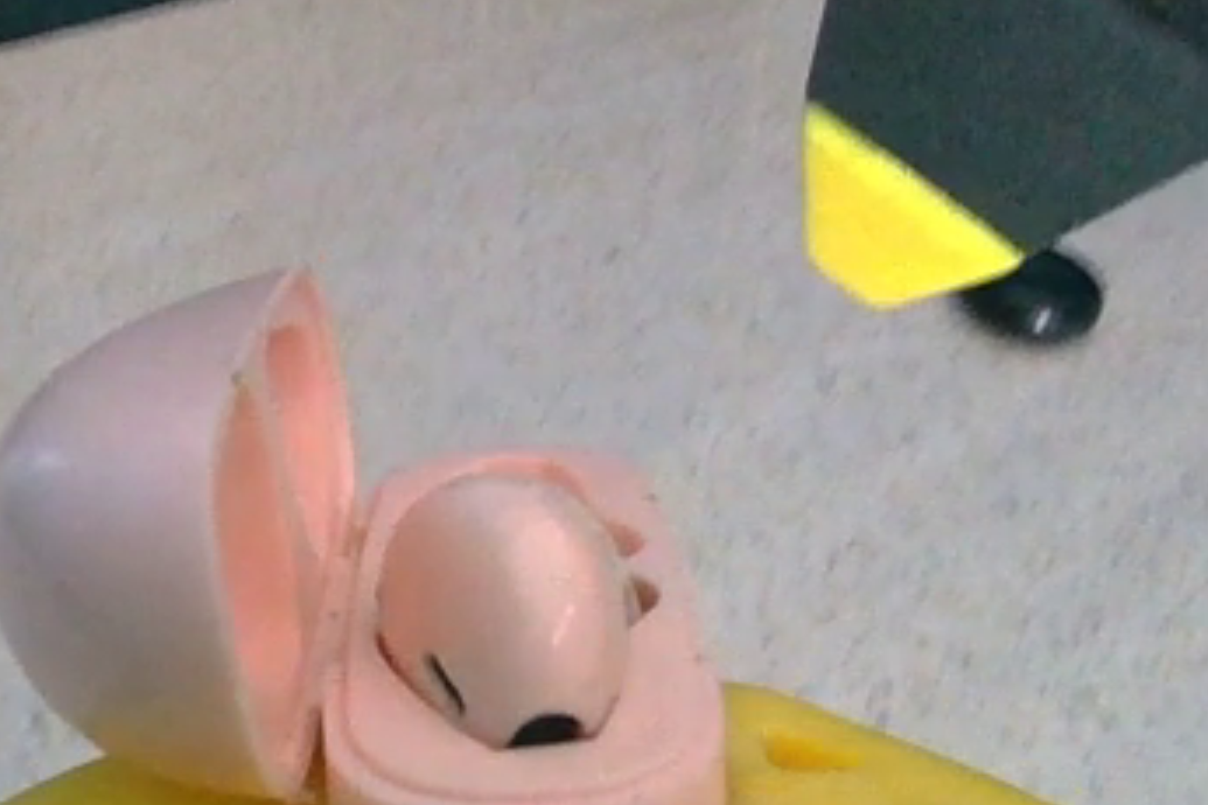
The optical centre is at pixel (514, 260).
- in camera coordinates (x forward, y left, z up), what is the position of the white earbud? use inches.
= (2.5, 0.0, -0.6)
